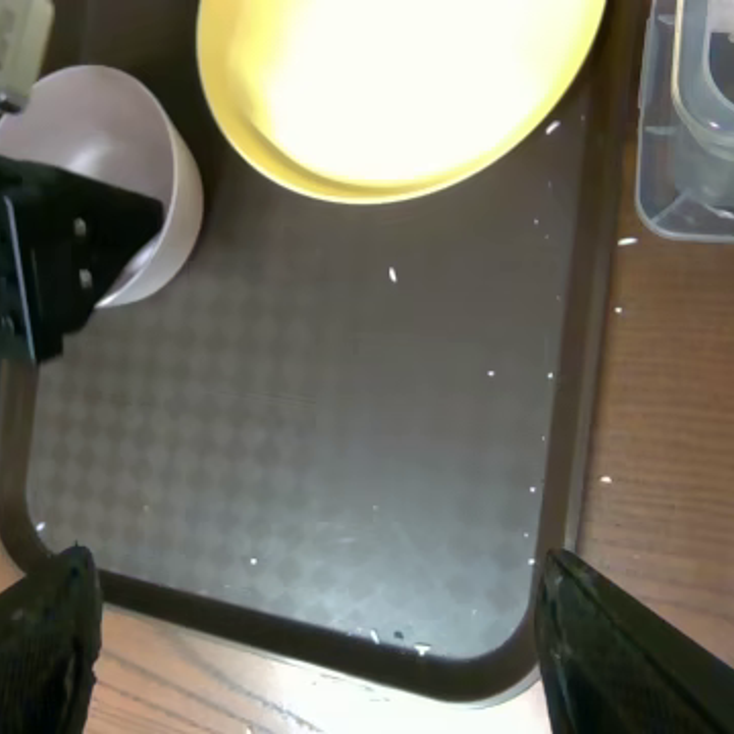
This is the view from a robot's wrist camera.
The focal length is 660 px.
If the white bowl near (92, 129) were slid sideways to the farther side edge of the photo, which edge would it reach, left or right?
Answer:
right
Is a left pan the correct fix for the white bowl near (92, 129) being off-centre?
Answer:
yes
